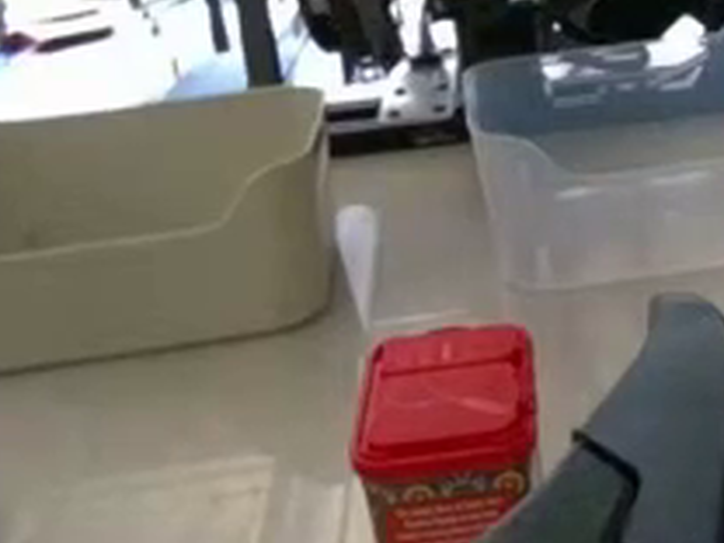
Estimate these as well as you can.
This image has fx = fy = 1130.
**Question:** Less than 7 inches between the lens and the surface at (506, 398)? True or false?
**Answer:** false

**Question:** Less than 40 inches between the lens and the surface at (628, 276)? True or false?
**Answer:** true

**Question:** Less than 5 inches between the lens and the surface at (649, 537)? True or false?
**Answer:** true

